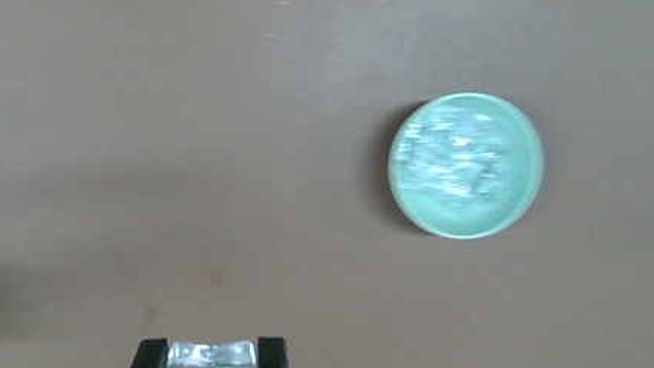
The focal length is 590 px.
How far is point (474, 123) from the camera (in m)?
0.56
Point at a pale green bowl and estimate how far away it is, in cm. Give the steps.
Position in the image: (464, 215)
Edge pixels: (388, 165), (542, 165)
Size in pixels = 542 − 388 = 154 px
Real size ≈ 14.2 cm
Distance = focal length × real size / size in pixels = 590 × 14.2 / 154 = 54.4 cm
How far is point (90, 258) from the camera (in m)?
0.60
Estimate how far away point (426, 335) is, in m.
0.61
